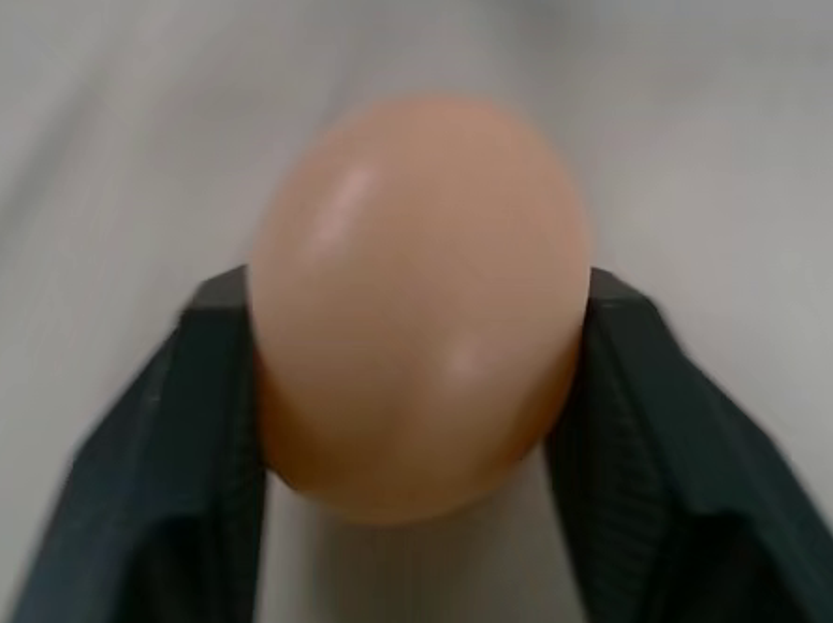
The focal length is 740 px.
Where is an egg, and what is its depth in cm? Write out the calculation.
Position in the image: (422, 305)
Opposite edges: (418, 96), (418, 519)
Apparent span = 519 - 96 = 423 px
Physical span ≈ 4.3 cm
Distance from the camera = focal length × physical span / apparent span = 740 × 4.3 / 423 = 7.5 cm
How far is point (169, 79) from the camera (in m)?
0.144
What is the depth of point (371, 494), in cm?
7.2
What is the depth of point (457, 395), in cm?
6.9
